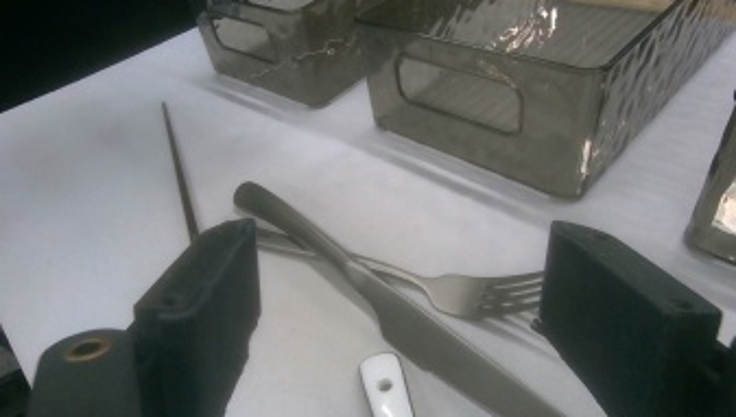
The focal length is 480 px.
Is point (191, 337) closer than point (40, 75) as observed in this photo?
Yes

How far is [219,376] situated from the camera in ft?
0.251

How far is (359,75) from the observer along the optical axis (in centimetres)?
38.7

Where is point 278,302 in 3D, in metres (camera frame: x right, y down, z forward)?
(-0.045, 0.047, 0.235)

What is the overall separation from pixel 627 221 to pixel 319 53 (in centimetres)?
23.1

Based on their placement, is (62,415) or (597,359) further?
(597,359)

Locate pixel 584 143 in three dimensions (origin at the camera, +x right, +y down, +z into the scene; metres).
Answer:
(0.103, -0.031, 0.229)

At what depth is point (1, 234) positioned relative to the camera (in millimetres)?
312

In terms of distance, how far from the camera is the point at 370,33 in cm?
28.2

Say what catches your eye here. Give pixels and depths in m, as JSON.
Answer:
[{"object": "knife", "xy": [409, 322], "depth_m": 0.213}, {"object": "white-handled utensil", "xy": [392, 415], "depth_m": 0.175}, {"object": "fork", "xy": [464, 289], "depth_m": 0.223}]

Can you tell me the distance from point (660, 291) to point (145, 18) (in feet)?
3.894

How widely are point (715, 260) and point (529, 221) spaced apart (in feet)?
0.267

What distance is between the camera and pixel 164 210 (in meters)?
0.305

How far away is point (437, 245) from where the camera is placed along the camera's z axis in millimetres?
247

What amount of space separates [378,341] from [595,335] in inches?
5.43

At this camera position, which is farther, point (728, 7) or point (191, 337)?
point (728, 7)

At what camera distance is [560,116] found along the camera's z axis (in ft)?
0.733

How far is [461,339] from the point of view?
0.203 meters
